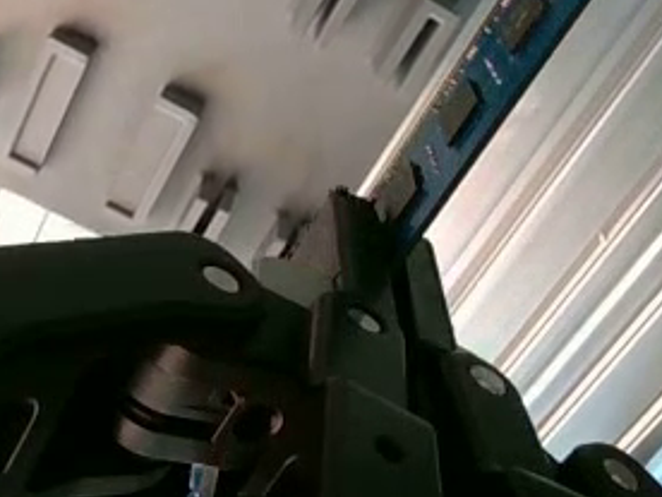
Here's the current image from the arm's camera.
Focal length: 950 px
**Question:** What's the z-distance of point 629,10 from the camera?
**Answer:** Depth: 378 mm.

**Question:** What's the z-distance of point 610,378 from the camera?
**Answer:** Depth: 453 mm.

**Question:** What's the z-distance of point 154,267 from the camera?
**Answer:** Depth: 113 mm.

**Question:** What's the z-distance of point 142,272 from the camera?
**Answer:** Depth: 110 mm.

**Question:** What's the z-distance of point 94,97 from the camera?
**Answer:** Depth: 386 mm.

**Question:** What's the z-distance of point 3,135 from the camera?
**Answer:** Depth: 392 mm.

